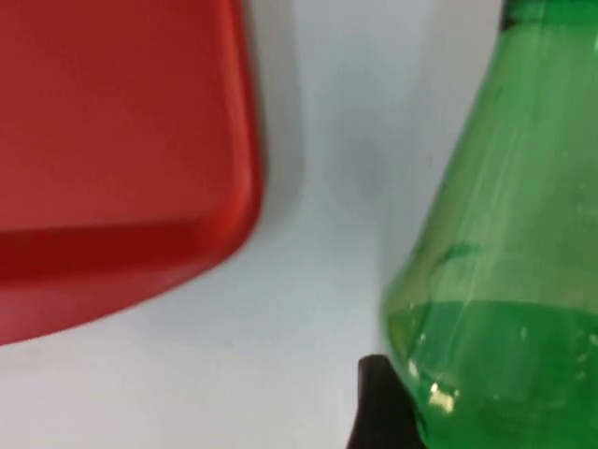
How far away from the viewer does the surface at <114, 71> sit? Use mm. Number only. 180
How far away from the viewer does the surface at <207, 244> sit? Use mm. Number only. 180
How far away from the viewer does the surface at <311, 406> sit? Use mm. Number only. 201
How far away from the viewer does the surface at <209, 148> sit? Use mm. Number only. 180
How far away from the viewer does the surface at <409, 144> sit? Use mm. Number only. 172
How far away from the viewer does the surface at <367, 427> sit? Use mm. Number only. 86
